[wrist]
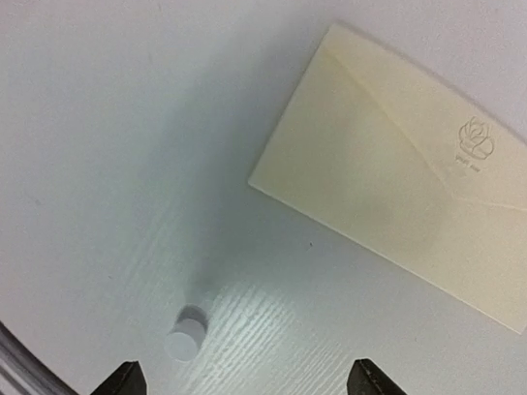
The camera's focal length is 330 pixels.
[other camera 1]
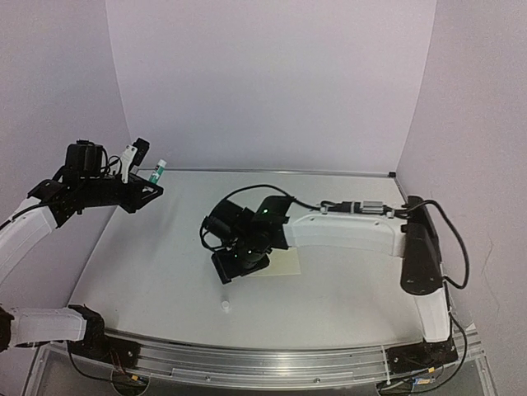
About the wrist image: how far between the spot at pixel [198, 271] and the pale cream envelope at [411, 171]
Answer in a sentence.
The actual distance between the spot at pixel [198, 271] and the pale cream envelope at [411, 171] is close to 5 inches.
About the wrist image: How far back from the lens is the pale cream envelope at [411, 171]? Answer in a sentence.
The distance from the camera to the pale cream envelope at [411, 171] comes out to 7 inches.
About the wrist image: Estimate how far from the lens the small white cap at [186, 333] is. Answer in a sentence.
From where the picture was taken, the small white cap at [186, 333] is about 7 inches away.
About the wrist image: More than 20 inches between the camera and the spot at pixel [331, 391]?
No
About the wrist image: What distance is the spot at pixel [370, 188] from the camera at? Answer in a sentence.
The image puts the spot at pixel [370, 188] at a depth of 7 inches.
